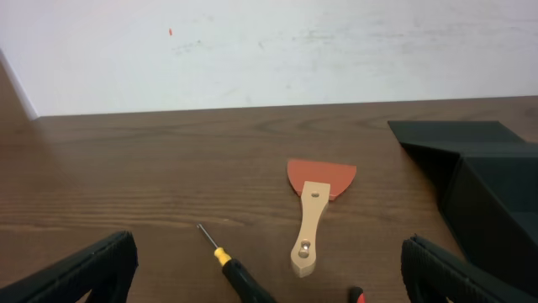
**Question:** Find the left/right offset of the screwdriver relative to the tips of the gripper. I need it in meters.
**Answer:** 0.038m left.

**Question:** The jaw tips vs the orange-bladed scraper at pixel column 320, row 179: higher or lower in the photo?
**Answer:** Lower.

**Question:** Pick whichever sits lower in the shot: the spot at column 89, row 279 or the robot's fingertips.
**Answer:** The spot at column 89, row 279.

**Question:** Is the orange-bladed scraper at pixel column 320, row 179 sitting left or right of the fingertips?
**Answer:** Right.

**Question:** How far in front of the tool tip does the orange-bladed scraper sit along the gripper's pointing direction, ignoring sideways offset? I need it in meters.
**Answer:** 0.240m.

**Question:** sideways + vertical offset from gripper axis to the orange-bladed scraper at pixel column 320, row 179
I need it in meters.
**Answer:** 0.066m right and 0.120m down.

